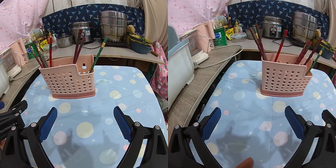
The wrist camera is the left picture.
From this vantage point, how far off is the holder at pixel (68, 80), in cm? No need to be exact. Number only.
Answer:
26
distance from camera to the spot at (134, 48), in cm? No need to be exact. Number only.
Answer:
57
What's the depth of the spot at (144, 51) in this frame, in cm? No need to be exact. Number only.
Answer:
52
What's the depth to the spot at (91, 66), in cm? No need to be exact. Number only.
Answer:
27
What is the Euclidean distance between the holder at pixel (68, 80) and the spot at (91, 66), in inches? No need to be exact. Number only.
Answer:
4
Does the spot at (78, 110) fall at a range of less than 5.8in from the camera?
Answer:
No
